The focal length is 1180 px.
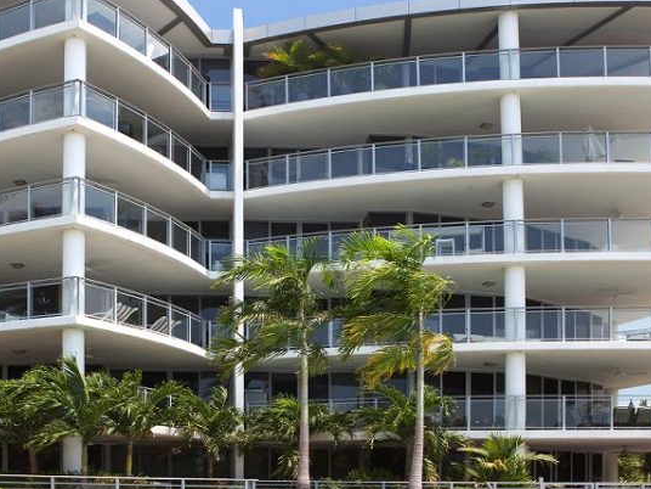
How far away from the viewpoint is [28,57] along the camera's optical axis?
3384cm

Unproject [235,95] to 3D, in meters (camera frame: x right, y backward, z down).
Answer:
(-3.00, -39.08, -4.94)

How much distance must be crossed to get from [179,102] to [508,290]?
1201 centimetres

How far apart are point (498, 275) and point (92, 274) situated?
12535 millimetres

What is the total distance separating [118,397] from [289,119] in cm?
1294

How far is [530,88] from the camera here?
36.7m

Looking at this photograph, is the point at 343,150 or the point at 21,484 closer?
the point at 21,484

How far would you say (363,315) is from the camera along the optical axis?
29122 mm

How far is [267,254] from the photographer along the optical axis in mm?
30498

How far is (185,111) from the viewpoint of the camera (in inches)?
1517

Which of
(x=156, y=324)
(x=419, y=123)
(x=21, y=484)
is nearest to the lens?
(x=21, y=484)

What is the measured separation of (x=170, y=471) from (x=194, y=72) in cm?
1290

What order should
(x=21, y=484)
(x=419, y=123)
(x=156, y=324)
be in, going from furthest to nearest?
(x=419, y=123)
(x=156, y=324)
(x=21, y=484)

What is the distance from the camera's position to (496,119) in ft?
128

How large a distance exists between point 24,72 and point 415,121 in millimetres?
12734

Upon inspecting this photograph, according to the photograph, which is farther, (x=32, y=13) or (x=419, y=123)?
(x=419, y=123)

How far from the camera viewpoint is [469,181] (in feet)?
120

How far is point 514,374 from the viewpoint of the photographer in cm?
3493

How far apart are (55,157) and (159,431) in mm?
8390

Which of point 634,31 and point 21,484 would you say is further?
point 634,31

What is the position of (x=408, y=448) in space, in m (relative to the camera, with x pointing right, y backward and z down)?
(2.27, -32.15, 5.56)

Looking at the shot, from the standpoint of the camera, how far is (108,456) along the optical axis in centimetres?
3732

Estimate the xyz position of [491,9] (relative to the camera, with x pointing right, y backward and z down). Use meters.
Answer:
(5.24, -37.13, -7.43)
